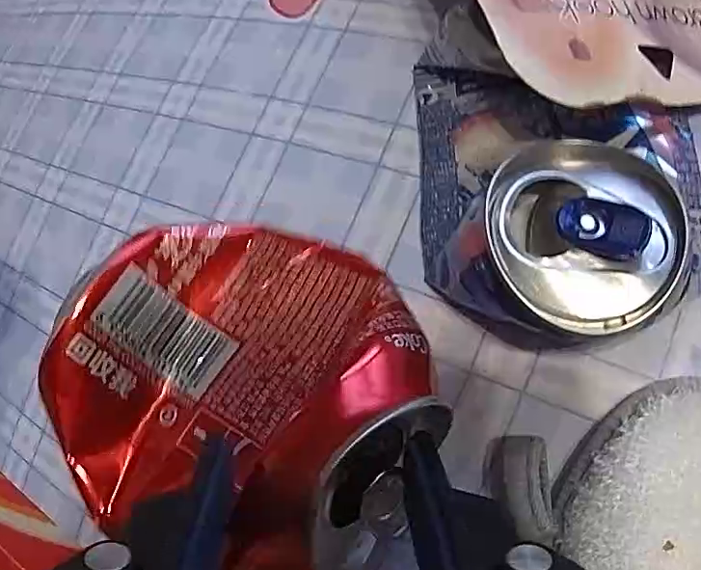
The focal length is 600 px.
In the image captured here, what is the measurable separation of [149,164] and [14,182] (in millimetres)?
88

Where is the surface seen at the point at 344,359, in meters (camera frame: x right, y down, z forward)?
(-0.001, 0.015, 0.118)

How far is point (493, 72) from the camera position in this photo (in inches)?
6.50

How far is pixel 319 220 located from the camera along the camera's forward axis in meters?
0.189

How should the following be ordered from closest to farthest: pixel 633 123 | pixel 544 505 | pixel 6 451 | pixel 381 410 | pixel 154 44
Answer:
pixel 381 410 → pixel 544 505 → pixel 633 123 → pixel 6 451 → pixel 154 44

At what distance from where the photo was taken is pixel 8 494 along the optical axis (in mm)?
203

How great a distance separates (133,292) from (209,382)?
0.097ft

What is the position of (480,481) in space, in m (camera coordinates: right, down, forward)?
(0.035, 0.053, 0.151)

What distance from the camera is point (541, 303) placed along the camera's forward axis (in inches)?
5.12

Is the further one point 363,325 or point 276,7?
point 276,7

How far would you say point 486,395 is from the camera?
0.518ft

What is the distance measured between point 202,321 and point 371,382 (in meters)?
0.038

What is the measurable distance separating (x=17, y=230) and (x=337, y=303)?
19.1cm

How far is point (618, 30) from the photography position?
0.150 meters

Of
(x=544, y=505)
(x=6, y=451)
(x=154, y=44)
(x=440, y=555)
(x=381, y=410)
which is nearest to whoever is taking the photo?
(x=440, y=555)

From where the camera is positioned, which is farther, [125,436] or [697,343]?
[697,343]

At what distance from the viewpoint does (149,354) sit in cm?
12.4

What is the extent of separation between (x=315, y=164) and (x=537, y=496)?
0.408 ft

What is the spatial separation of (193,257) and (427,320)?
7.1cm

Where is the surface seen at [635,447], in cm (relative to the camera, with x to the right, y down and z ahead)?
(6.9, 3.9, 12.8)

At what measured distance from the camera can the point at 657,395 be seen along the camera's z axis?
136 mm

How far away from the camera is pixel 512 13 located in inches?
5.73
